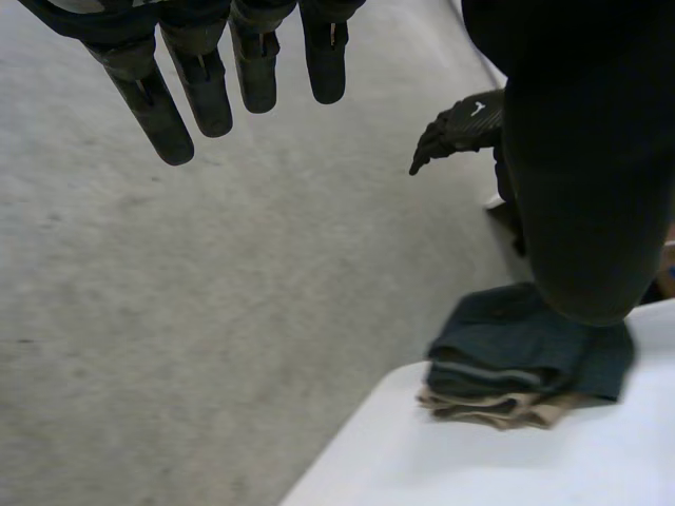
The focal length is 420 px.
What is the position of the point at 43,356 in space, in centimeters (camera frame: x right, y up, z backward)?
(-39.0, -13.3, -54.3)

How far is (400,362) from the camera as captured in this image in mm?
1023

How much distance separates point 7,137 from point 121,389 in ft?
1.340

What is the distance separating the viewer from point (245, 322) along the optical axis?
0.768 m

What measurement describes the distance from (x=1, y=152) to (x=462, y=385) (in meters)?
0.739

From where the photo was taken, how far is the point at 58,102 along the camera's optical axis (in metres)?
0.675

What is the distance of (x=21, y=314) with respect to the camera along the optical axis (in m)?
0.543

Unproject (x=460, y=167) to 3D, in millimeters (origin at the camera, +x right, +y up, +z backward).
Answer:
(504, 371, -1710)

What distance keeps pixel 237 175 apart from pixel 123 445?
543 mm

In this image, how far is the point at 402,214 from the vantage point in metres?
1.272

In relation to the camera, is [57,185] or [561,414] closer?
[561,414]

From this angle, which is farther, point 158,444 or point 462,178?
point 462,178

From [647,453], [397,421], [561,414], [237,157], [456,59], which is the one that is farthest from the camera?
[456,59]

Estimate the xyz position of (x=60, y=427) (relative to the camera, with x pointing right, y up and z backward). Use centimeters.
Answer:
(-35.8, -22.1, -52.9)

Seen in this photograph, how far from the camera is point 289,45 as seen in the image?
1.187 metres

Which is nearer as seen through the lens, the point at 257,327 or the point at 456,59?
the point at 257,327

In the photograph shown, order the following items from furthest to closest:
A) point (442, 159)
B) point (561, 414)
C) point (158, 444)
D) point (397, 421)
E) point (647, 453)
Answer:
point (442, 159) → point (397, 421) → point (158, 444) → point (561, 414) → point (647, 453)

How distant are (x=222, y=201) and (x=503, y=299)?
0.554m

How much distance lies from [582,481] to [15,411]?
0.646m

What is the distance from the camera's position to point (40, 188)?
61.3cm

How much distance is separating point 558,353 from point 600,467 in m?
0.126

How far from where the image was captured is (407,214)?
1.292 meters

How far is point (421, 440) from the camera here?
62.3cm
